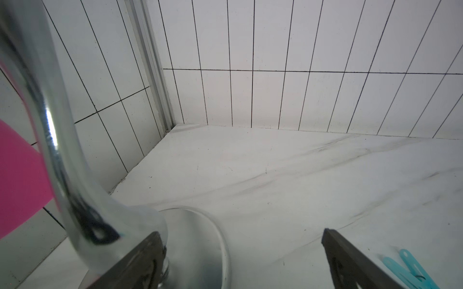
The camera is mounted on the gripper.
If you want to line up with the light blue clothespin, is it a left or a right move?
right
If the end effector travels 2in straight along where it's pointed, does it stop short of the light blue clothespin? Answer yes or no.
no
